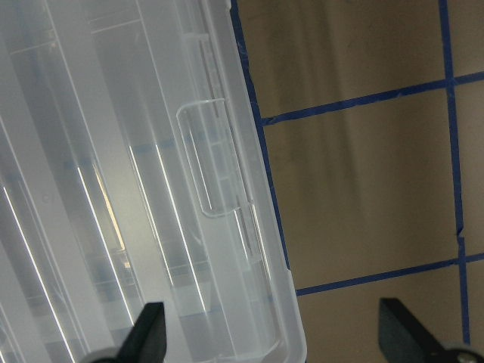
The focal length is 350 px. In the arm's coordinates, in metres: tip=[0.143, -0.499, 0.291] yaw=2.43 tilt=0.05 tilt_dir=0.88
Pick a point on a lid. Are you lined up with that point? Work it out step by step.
Lid: at (134, 197)
Where the gripper would land: (259, 235)
Error right in the picture ≈ -0.120 m
Error up in the picture ≈ 0.012 m
Picture right, in the arm's axes = (cos(yaw), sin(yaw)) = (cos(2.43), sin(2.43)) = (-0.757, 0.653)
Picture up, in the arm's axes = (-sin(yaw), cos(yaw)) = (-0.653, -0.757)
Move = error right × picture right + error up × picture up = -0.120 × (-0.757, 0.653) + 0.012 × (-0.653, -0.757) = (0.083, -0.087) m
Goal = tip + move = (0.143, -0.499) + (0.083, -0.087) = (0.226, -0.586) m
Length of the move = √(0.083² + (-0.087)²) = 0.120 m
Lined up (within 0.02 m)? 0.120 ≥ 0.02, so no
